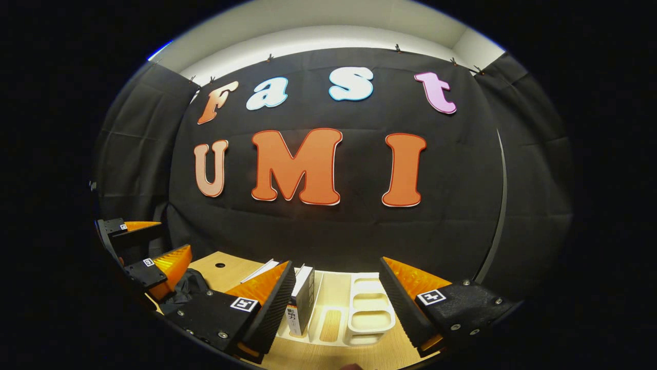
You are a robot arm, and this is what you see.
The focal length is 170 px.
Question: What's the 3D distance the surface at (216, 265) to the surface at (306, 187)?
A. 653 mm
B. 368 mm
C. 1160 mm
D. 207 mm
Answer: A

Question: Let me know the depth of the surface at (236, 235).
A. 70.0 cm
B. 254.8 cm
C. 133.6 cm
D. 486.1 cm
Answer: A

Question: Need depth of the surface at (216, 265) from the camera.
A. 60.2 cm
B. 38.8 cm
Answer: A

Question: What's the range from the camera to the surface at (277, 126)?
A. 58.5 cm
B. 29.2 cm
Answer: A

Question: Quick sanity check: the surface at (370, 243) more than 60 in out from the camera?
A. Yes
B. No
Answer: B

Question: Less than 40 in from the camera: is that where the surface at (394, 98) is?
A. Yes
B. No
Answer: A

